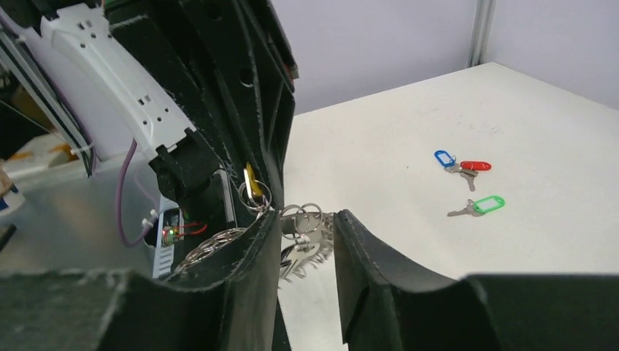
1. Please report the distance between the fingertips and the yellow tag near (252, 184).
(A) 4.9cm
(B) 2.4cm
(A) 4.9cm
